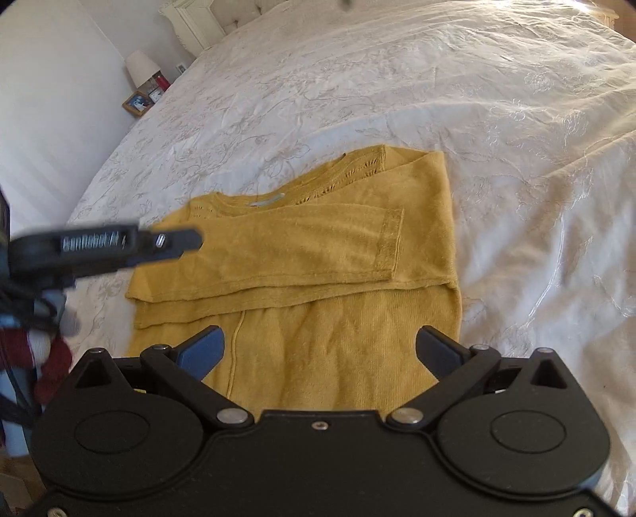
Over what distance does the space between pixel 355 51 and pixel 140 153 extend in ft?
2.22

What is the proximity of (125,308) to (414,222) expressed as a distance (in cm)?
41.0

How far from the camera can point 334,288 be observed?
0.25 metres

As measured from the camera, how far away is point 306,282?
26.3 centimetres

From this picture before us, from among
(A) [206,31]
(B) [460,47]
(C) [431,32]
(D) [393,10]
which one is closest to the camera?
(B) [460,47]

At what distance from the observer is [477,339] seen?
18.7 cm

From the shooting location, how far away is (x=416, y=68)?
1.339ft

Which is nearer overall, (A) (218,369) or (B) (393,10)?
(A) (218,369)

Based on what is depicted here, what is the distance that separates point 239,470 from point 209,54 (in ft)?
5.25

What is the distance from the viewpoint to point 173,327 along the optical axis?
0.31 m

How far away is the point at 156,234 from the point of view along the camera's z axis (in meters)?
0.15

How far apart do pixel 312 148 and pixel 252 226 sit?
0.426ft

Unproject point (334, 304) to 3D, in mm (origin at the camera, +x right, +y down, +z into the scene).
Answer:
(13, 37, 239)

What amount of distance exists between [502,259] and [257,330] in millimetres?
217

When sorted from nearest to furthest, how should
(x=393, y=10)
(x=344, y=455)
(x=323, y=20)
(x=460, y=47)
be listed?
1. (x=344, y=455)
2. (x=460, y=47)
3. (x=393, y=10)
4. (x=323, y=20)

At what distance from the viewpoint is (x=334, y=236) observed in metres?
0.28

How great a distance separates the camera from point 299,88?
1.705ft

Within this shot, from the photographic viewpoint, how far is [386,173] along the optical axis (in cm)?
29.3

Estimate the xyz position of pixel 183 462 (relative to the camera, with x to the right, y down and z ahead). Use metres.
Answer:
(-0.024, 0.037, 0.040)

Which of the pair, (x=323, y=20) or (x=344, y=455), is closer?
(x=344, y=455)

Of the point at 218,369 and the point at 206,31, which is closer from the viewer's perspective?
the point at 218,369

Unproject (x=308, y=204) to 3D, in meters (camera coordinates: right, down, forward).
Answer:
(-0.012, -0.059, 0.319)

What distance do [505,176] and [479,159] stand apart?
34 millimetres
